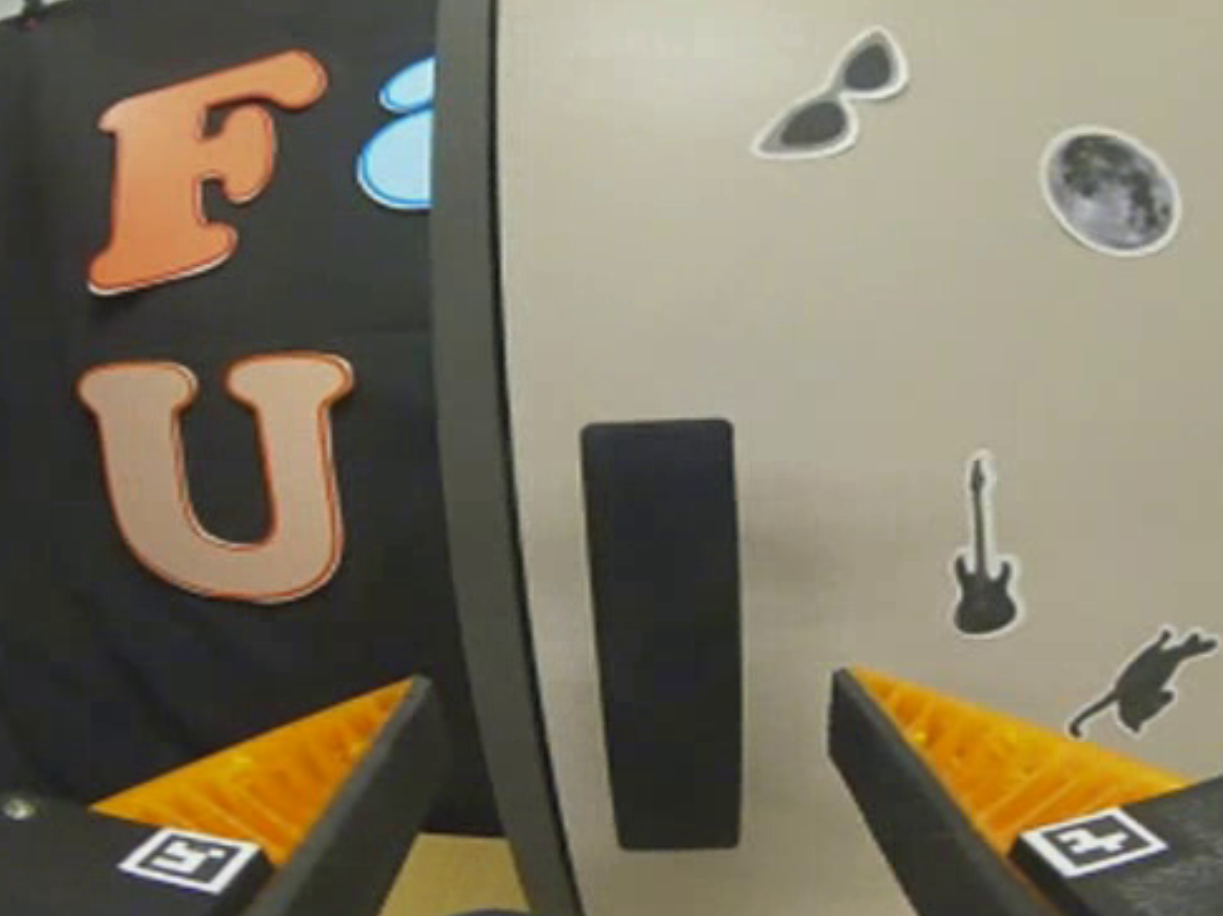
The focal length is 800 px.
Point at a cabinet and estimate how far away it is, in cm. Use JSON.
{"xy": [990, 285], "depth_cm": 20.5}
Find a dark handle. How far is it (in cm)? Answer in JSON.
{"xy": [660, 632], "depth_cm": 19.8}
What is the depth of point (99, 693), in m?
0.792
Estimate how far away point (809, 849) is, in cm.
20.0
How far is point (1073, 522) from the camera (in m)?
0.198
